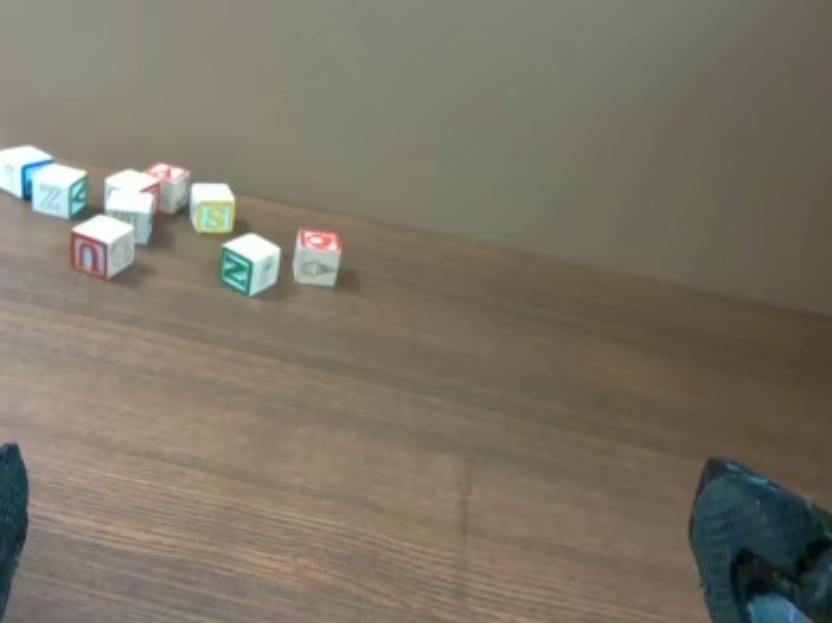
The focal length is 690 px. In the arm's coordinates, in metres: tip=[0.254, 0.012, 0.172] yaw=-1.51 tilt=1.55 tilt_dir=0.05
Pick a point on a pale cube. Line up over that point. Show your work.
Pale cube: pixel (103, 235)
Going straight down, the gripper lands: below the picture
Gap right in the picture ~ -0.144 m
Gap up in the picture ~ 0.338 m
Picture right, in the arm's axes = (cos(yaw), sin(yaw)) = (cos(-1.51), sin(-1.51)) = (0.061, -0.998)
Picture up, in the arm's axes = (-sin(yaw), cos(yaw)) = (0.998, 0.061)
Move = gap right * picture right + gap up * picture up = -0.144 * (0.061, -0.998) + 0.338 * (0.998, 0.061) = (0.329, 0.164) m
Goal = tip + move = (0.254, 0.012) + (0.329, 0.164) = (0.583, 0.176) m
Length of the move = sqrt(0.329**2 + 0.164**2) = 0.368 m
Lined up before the move (within 0.02 m)? 0.368 >= 0.02, so no
